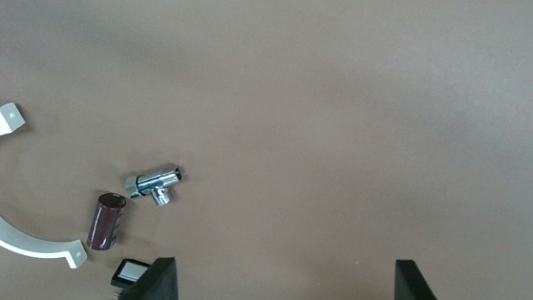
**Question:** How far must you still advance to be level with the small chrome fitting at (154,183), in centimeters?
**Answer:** approximately 24 centimeters

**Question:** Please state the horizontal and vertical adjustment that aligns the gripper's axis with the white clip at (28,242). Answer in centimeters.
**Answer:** 32 centimeters to the left and 8 centimeters down

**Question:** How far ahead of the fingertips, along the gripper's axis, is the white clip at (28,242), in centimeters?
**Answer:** approximately 26 centimeters

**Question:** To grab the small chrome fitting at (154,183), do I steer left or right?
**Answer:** left

